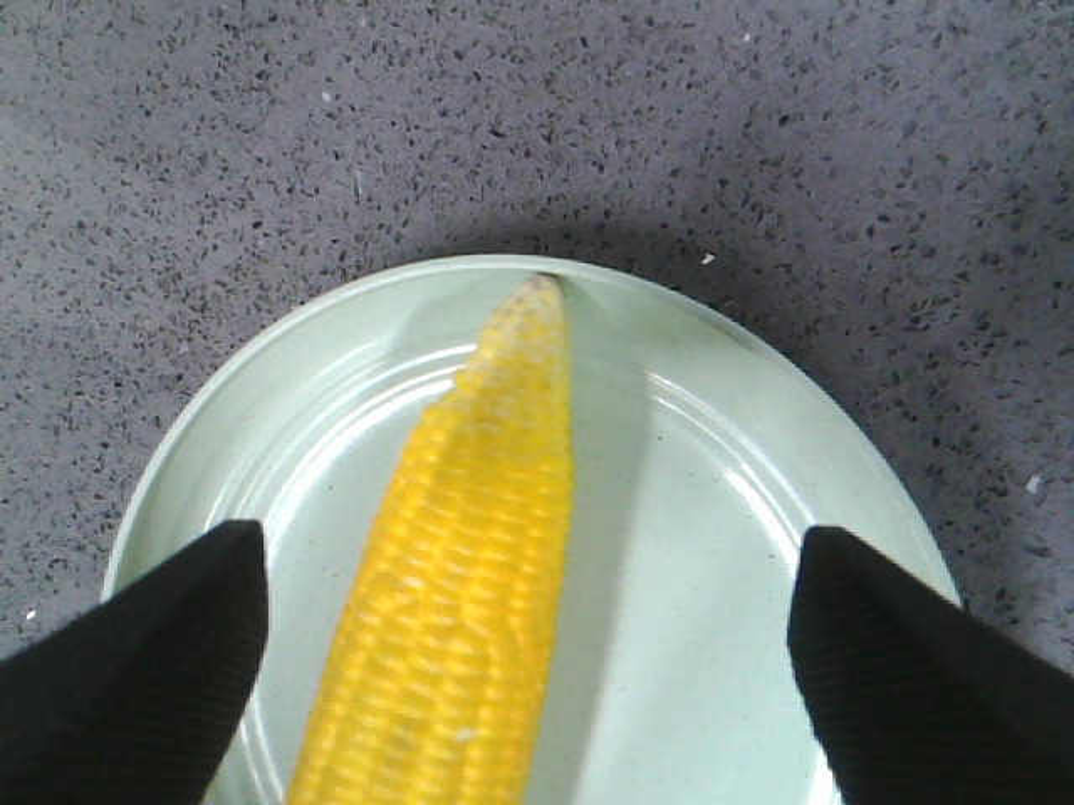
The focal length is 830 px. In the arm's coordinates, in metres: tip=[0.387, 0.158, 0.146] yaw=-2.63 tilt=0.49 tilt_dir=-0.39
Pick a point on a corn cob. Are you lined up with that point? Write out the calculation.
Corn cob: pixel (430, 696)
Where the gripper would land: (628, 511)
Error right in the picture ≈ -0.029 m
Error up in the picture ≈ -0.031 m
Picture right, in the arm's axes = (cos(yaw), sin(yaw)) = (cos(-2.63), sin(-2.63)) = (-0.872, -0.490)
Picture up, in the arm's axes = (-sin(yaw), cos(yaw)) = (0.490, -0.872)
Move = error right · picture right + error up · picture up = -0.029 · (-0.872, -0.490) + (-0.031) · (0.490, -0.872) = (0.010, 0.041) m
Goal = tip + move = (0.387, 0.158) + (0.010, 0.041) = (0.397, 0.199) m
Distance to move = √(0.010² + 0.041²) = 0.042 m
Lined up (within 0.02 m)? 0.042 ≥ 0.02, so no
